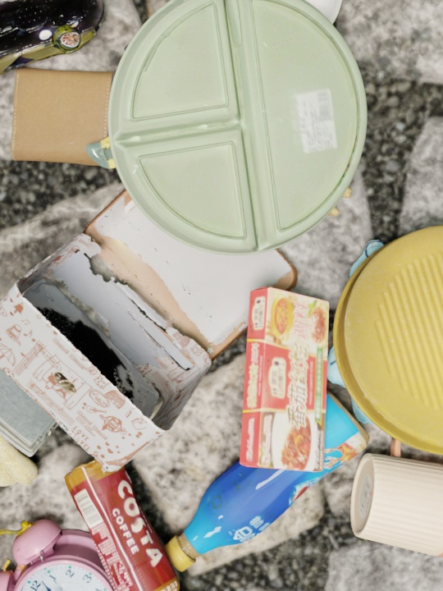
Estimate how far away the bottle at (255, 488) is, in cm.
70.9
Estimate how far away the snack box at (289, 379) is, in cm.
65.5
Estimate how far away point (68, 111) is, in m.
0.684
